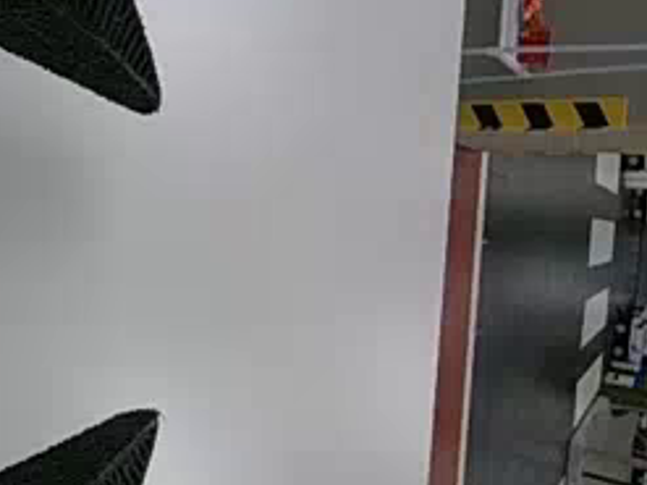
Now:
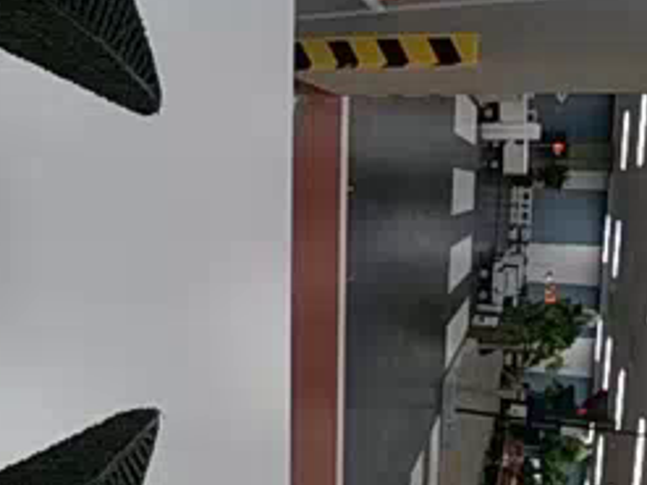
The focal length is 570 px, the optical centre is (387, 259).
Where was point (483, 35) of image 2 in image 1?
[633, 99]
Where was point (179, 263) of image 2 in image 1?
[345, 385]
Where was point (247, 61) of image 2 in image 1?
[413, 192]
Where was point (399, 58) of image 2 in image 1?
[543, 122]
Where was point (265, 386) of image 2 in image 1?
out of view
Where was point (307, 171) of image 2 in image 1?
hidden
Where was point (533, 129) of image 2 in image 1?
out of view
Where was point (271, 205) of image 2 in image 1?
[424, 318]
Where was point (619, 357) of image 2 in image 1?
out of view
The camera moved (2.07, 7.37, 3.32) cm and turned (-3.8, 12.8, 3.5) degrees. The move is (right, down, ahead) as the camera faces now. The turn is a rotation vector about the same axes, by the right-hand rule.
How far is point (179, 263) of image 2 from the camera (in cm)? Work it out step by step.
Same point in image 1: (345, 385)
Lens distortion: small
With the camera's turn undone = (345, 385) rotated by (3.8, -12.8, -3.5) degrees = (221, 356)
Parallax in y = 356 - 263 = 93 px
Pixels from centre = 356 - 259 = 97 px
Depth = (focal length · move down - pixels from centre · move ahead) / parallax = (570 · 7.37 - 97 · 3.32) / 93 = (4200.9 - 322.04) / 93 = 3878.86 / 93 = 41.7 cm
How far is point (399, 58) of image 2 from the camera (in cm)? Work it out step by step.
Same point in image 1: (543, 122)
Lens distortion: small
With the camera's turn undone = (543, 122) rotated by (3.8, -12.8, -3.5) degrees = (404, 81)
Parallax in y = 81 - 58 = 23 px
Pixels from centre = 81 - 259 = -178 px
Depth = (focal length · move down - pixels from centre · move ahead) / parallax = (570 · 7.37 - (-178) · 3.32) / 23 = (4200.9 - (-590.96)) / 23 = 4791.86 / 23 = 208.3 cm
